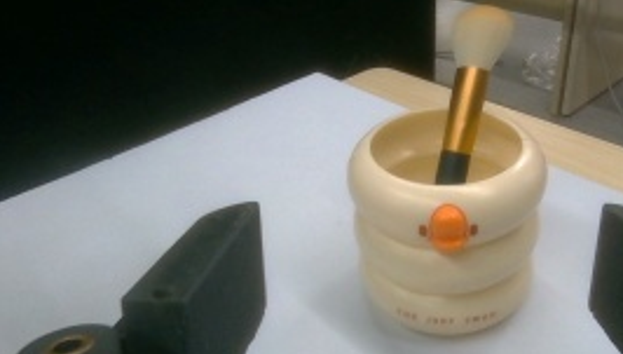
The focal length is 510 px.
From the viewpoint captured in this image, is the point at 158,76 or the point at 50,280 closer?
the point at 50,280

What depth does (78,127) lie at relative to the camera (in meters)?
0.890

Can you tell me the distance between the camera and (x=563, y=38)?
5.316 feet

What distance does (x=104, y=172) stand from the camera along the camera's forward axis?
19.19 inches

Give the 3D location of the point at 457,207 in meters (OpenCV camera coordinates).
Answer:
(0.066, 0.014, 0.220)

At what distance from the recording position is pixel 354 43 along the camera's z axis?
1.251 m

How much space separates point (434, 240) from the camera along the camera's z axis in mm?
224

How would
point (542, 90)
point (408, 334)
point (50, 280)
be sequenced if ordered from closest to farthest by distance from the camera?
point (408, 334) → point (50, 280) → point (542, 90)

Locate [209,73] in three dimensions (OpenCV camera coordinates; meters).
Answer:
(-0.189, -0.196, 1.017)

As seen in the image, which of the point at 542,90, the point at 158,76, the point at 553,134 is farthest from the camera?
the point at 542,90

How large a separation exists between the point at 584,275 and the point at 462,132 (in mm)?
125

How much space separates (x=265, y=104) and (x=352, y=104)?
0.095 m

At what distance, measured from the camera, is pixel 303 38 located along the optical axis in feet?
3.770

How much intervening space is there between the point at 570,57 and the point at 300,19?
1025mm

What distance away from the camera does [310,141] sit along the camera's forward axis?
1.576 feet

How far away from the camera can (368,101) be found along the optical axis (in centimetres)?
53.6

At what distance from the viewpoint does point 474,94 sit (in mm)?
265

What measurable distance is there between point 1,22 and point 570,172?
77.1 cm

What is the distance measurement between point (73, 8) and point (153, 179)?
0.493m

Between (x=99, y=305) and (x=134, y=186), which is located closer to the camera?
(x=99, y=305)

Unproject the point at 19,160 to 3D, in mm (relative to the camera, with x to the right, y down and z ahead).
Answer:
(-445, -24, 852)

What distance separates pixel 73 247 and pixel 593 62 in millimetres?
1850

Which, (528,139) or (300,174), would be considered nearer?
(528,139)
